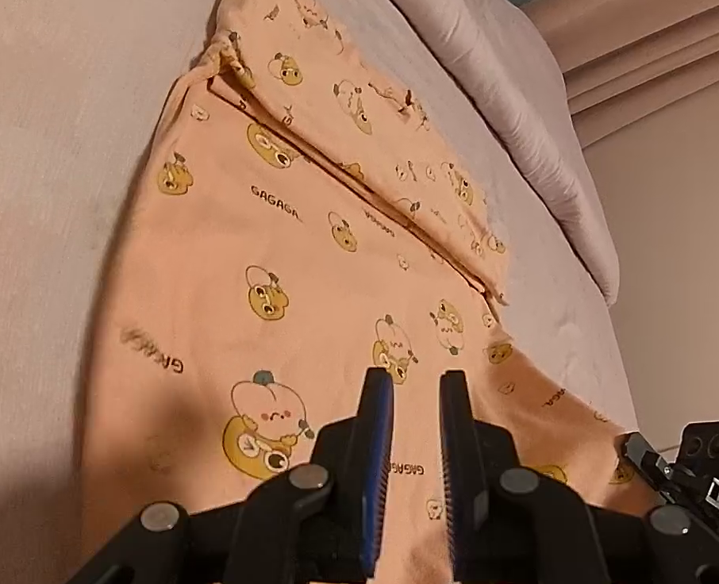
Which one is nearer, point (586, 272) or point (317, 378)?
point (317, 378)

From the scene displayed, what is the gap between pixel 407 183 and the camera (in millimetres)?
358

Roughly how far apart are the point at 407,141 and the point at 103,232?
0.958 ft

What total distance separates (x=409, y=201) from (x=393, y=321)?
0.291 feet

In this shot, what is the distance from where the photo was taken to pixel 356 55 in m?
0.37

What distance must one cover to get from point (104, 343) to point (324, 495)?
0.316ft

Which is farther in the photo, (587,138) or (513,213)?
(587,138)

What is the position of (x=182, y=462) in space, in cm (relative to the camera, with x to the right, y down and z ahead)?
(-5.9, 5.6, 14.6)

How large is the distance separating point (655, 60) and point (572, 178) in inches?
39.08

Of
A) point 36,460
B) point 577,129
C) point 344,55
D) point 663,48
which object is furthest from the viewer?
point 577,129

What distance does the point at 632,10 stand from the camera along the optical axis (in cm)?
117.9

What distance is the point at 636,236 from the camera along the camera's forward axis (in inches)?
55.86

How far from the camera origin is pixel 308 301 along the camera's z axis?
23.0cm

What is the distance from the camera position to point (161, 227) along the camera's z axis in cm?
17.4

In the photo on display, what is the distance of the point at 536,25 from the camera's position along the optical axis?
128.2cm

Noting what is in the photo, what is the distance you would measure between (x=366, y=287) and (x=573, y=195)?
68.8 centimetres

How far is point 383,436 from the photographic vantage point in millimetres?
96

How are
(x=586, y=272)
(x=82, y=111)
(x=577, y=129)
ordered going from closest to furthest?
(x=82, y=111) < (x=586, y=272) < (x=577, y=129)

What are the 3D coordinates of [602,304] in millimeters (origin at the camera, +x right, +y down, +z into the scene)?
(543, 33, 1001)

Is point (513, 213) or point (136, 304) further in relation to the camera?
point (513, 213)

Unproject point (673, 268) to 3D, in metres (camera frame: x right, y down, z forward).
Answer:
(0.975, -0.062, 1.298)

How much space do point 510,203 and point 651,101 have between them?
1.33 metres

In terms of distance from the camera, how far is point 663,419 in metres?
1.16
